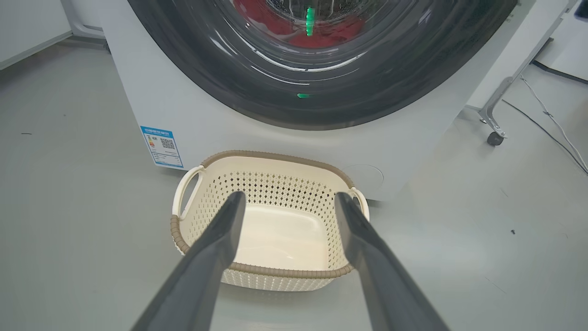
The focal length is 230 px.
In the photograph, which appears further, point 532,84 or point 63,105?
point 532,84

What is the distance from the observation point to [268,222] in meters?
0.458

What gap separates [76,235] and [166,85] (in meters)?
0.311

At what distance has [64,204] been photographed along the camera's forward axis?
1.380 feet

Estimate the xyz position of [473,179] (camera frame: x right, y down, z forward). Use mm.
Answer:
(555, 48, 682)

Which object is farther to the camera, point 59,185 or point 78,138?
point 78,138

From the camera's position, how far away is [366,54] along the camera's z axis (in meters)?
0.306

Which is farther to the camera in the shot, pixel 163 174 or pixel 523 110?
pixel 523 110

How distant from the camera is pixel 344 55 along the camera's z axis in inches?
12.39

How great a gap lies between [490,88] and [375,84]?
0.875m

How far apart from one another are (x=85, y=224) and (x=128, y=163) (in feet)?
0.516

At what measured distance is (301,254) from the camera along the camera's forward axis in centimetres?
41.9

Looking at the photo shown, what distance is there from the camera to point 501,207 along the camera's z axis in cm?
61.5

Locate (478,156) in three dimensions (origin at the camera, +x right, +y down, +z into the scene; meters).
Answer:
(0.651, -0.024, 0.773)

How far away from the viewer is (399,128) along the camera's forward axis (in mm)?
375

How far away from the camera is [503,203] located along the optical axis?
62.5cm

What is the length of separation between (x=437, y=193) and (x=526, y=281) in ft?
0.832
